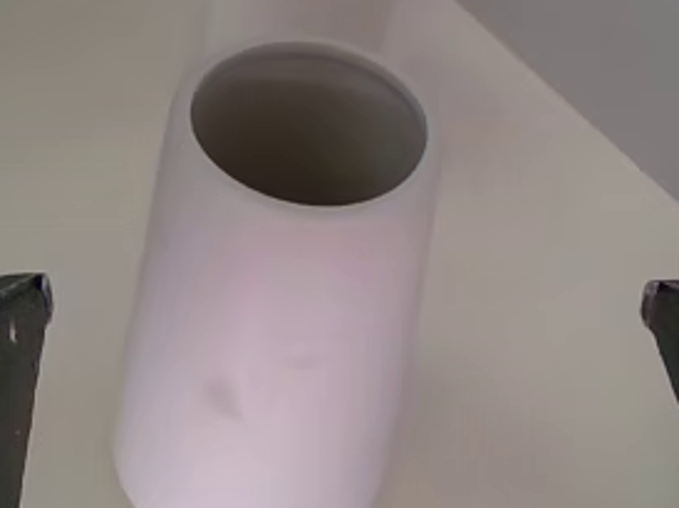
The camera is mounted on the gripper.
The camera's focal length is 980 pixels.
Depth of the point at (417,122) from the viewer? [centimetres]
Depth: 21.0 cm.

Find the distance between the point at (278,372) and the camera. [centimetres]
I'd estimate 21.6 cm.

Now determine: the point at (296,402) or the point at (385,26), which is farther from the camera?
The point at (385,26) is farther.

